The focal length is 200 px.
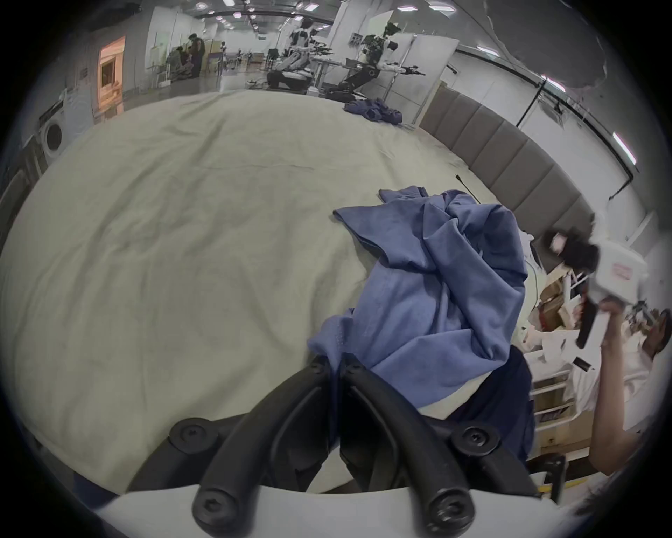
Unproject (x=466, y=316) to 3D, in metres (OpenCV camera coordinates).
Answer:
(0.138, 0.049, 0.177)

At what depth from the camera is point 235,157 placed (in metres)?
0.254

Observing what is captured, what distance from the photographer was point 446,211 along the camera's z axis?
0.251 meters

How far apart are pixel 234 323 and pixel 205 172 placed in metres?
0.222

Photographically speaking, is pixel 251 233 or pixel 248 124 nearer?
pixel 251 233

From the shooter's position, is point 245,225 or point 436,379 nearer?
point 436,379

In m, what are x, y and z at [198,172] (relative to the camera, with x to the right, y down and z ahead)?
(-0.193, -0.137, 0.214)

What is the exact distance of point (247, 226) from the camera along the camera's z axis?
19.3 centimetres

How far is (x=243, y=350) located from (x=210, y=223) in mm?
135

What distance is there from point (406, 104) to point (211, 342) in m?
3.438

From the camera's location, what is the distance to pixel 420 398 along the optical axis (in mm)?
134

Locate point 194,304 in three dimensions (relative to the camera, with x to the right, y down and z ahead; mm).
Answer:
(-115, 29, 135)

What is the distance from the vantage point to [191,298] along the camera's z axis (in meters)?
0.136

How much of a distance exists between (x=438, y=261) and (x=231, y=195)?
256mm

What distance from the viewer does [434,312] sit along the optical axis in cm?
18.2

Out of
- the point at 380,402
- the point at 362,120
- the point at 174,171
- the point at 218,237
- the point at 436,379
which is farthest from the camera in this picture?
the point at 362,120

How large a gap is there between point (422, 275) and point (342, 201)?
0.471 feet

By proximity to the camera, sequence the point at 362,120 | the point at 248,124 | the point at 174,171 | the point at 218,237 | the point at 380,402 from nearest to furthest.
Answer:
1. the point at 380,402
2. the point at 218,237
3. the point at 174,171
4. the point at 248,124
5. the point at 362,120

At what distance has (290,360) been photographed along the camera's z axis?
13.7 centimetres

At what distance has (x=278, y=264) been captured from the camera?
7.08 inches

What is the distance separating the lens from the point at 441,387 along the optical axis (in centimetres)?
14.0

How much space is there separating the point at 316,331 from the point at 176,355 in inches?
4.52

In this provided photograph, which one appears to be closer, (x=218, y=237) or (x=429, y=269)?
(x=218, y=237)
